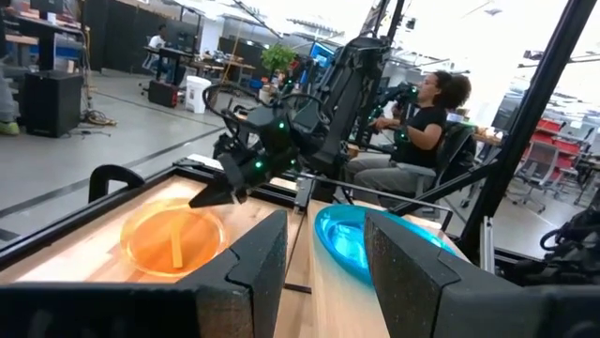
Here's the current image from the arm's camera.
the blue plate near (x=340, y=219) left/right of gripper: Right.
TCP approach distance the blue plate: 0.22 m.
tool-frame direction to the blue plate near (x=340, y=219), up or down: Down.
